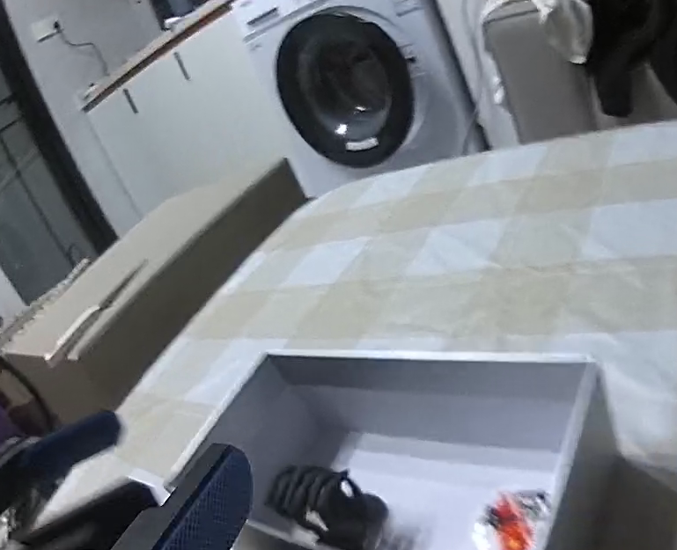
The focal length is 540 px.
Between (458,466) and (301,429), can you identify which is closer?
(458,466)

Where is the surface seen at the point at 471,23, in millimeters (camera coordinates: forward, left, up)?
(1264, -311, 654)

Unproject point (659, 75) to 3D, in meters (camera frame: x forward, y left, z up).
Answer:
(0.889, -0.615, 0.413)

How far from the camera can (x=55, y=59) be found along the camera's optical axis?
2189 mm

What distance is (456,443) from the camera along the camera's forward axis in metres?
0.258

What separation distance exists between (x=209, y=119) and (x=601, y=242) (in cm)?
185.2

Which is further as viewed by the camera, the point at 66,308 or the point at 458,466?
the point at 66,308

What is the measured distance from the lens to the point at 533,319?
31.5 cm

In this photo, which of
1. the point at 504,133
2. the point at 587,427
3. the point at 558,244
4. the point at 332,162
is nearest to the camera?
the point at 587,427

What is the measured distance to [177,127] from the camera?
209.1 cm

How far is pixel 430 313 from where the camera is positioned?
0.376 m

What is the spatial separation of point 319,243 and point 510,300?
28.1cm

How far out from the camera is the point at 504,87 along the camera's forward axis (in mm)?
1103

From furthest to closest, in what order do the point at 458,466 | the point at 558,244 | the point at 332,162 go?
the point at 332,162 > the point at 558,244 > the point at 458,466

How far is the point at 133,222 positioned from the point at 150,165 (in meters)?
0.370

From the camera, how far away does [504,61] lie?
41.61 inches

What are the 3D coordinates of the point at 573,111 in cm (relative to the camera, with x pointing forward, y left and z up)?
(103.7, -48.3, 35.6)

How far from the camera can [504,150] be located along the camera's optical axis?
0.564 metres

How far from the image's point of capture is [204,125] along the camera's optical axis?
1999 mm

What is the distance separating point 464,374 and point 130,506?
0.144 m

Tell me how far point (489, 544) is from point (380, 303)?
23.9 centimetres

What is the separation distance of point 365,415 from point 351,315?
0.479 ft
